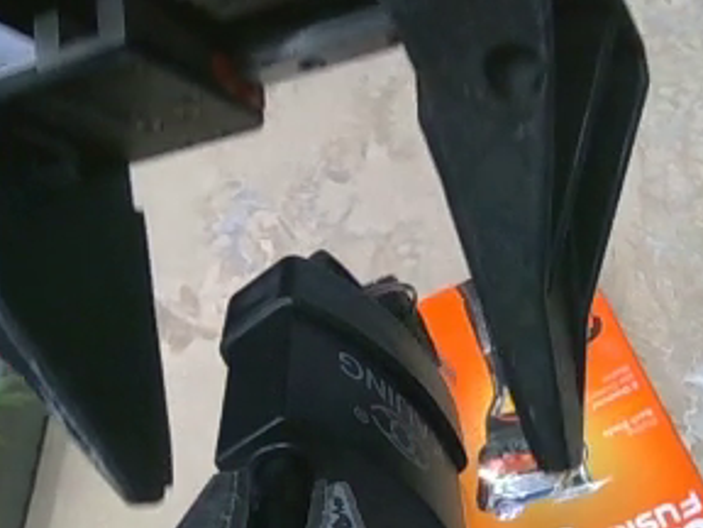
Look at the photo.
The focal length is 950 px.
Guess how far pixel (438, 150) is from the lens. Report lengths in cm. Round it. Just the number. 14
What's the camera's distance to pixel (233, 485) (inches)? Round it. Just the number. 5
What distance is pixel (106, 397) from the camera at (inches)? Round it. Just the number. 8
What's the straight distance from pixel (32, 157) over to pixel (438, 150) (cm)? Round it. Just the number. 10
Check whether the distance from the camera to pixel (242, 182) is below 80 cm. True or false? True
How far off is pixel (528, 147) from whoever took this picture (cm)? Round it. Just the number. 14
